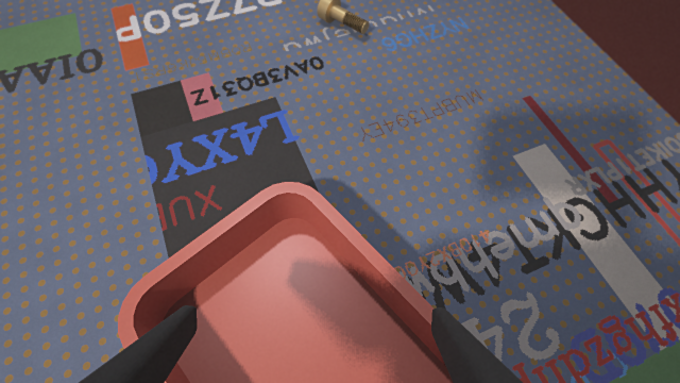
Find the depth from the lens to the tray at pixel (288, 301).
7.7in

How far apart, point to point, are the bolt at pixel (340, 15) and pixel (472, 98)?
4.5in

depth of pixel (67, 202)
8.7in

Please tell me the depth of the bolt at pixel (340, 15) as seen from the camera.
11.2in

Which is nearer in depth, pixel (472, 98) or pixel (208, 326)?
Pixel (208, 326)

